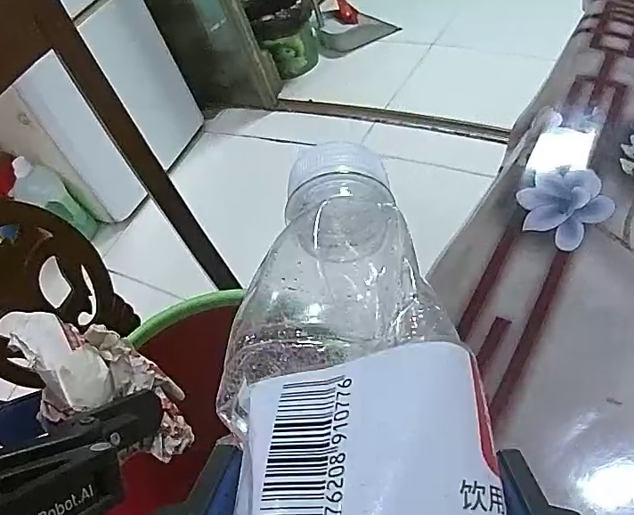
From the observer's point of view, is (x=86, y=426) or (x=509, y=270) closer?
(x=86, y=426)

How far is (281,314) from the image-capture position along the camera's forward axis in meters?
0.131

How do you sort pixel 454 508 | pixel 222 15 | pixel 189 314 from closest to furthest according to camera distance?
1. pixel 454 508
2. pixel 189 314
3. pixel 222 15

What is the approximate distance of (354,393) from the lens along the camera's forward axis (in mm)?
107

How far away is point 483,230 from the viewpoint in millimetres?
316

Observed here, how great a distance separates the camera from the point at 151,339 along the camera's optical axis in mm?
444

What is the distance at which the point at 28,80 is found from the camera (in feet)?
4.050

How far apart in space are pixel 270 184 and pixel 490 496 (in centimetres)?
149.4

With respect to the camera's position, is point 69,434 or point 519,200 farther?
point 519,200

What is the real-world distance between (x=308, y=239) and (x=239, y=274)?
4.095 feet

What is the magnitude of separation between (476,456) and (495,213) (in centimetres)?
24.6

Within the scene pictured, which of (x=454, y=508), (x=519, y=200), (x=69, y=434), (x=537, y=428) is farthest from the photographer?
(x=519, y=200)

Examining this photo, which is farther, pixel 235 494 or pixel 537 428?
pixel 537 428

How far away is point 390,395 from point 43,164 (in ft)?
5.444

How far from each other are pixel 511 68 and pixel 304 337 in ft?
5.679

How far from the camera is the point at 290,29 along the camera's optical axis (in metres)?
1.751

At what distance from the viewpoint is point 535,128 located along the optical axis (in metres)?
0.357

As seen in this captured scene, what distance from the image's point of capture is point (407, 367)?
10.8cm

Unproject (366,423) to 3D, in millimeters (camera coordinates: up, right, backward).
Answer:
(-31, 9, -101)

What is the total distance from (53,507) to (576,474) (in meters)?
0.211

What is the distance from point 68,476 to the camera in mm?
137

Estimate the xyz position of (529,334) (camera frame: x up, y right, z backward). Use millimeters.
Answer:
(-38, 108, -263)

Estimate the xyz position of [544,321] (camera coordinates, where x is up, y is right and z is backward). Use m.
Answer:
(-0.031, 0.117, -0.265)
